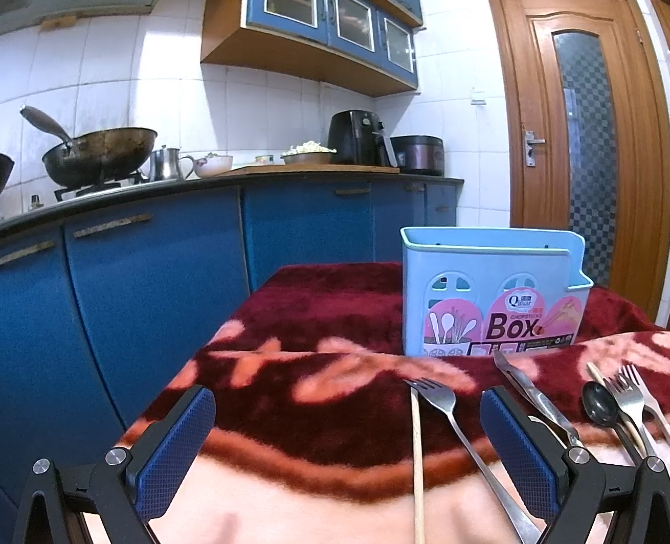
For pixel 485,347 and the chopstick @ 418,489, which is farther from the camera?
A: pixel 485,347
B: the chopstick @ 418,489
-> A
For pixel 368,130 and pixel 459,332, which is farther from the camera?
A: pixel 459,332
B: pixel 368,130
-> B
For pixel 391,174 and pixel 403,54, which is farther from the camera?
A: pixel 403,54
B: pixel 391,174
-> A
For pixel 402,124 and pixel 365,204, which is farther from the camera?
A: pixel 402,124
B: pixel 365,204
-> A
